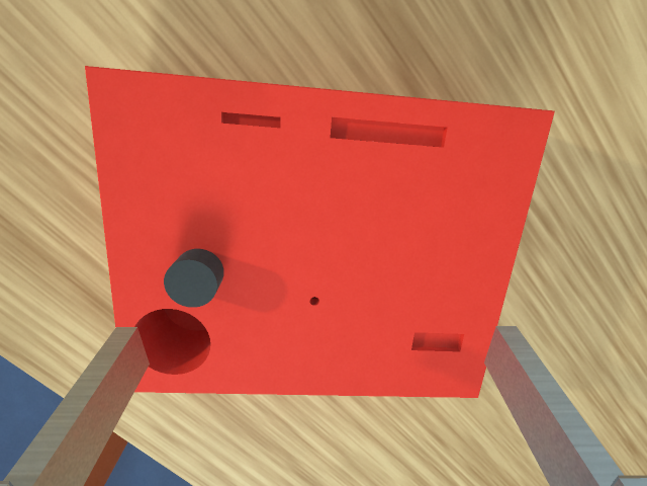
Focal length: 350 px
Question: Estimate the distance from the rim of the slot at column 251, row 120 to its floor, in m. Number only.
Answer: 0.003

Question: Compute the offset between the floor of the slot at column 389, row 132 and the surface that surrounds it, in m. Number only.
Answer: 0.003

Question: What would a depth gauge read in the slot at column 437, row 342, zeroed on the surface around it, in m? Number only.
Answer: 0.003

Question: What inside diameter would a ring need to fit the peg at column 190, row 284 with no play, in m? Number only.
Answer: 0.021

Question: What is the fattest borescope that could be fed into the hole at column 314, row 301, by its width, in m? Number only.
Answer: 0.005

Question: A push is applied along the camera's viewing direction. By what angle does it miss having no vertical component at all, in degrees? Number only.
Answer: 71

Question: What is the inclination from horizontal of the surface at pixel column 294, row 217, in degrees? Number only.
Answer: 0

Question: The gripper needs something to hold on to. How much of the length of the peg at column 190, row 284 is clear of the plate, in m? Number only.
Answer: 0.014

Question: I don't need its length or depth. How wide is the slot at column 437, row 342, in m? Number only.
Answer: 0.010

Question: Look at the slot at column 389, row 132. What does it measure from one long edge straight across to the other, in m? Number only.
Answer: 0.008

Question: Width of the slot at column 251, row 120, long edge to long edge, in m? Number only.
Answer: 0.004

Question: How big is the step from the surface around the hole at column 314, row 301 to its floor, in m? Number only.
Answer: 0.007

